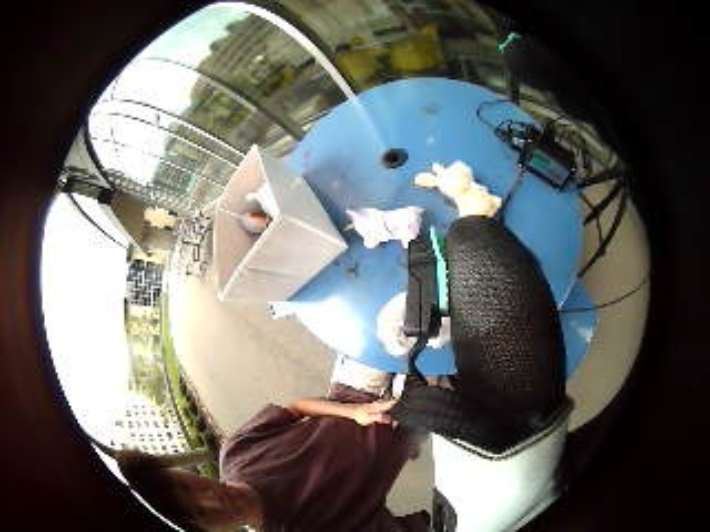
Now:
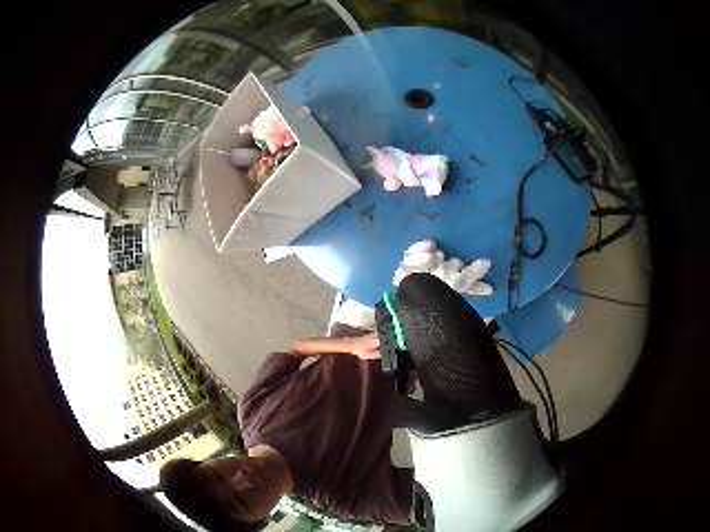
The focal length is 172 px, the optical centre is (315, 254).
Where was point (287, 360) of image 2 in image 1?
[282, 414]
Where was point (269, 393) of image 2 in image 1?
[258, 440]
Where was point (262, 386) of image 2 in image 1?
[252, 431]
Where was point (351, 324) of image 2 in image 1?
[353, 386]
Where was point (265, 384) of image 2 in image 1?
[255, 430]
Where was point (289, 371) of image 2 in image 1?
[283, 424]
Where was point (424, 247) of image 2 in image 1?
[403, 298]
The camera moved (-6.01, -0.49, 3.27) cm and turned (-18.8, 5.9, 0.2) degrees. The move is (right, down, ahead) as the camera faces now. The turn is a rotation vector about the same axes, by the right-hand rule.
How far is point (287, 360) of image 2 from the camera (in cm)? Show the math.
Match in image 1: (282, 414)
Lens distortion: too large to triangulate
Estimated depth ≈ 47.8 cm
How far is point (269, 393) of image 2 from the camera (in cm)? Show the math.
Match in image 1: (258, 440)
Lens distortion: too large to triangulate
Estimated depth ≈ 37.7 cm
